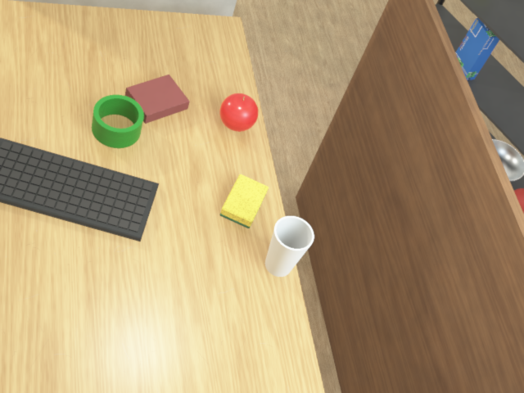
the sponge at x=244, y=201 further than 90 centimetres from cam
Yep
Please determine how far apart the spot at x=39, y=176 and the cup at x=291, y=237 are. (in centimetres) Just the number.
47
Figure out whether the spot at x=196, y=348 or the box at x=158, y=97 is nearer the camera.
spot at x=196, y=348
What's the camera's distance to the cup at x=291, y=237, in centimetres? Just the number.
144
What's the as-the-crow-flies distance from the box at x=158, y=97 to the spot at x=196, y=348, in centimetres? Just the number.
54
